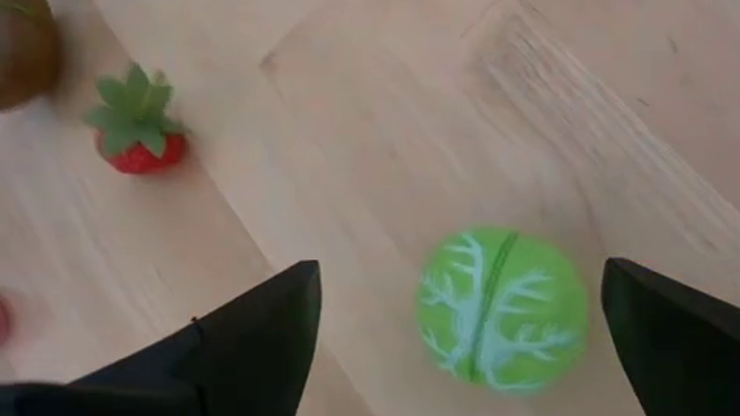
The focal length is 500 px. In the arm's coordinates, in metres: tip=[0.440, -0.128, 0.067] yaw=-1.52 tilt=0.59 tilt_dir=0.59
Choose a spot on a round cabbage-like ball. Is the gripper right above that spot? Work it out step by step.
Round cabbage-like ball: at (503, 306)
Where the gripper would land: (487, 276)
Offset right in the image ≈ 0.005 m
Offset up in the image ≈ -0.008 m
Image right, in the arm's axes = (cos(yaw), sin(yaw)) = (cos(-1.52), sin(-1.52)) = (0.051, -0.999)
Image up, in the arm's axes = (-sin(yaw), cos(yaw)) = (0.999, 0.051)
Move = offset right · image right + offset up · image up = 0.005 · (0.051, -0.999) + (-0.008) · (0.999, 0.051) = (-0.008, -0.005) m
Target = tip + move = (0.440, -0.128) + (-0.008, -0.005) = (0.432, -0.133) m
Length of the move = √((-0.008)² + (-0.005)²) = 0.009 m
Lined up (within 0.02 m)? 0.009 < 0.02, so yes
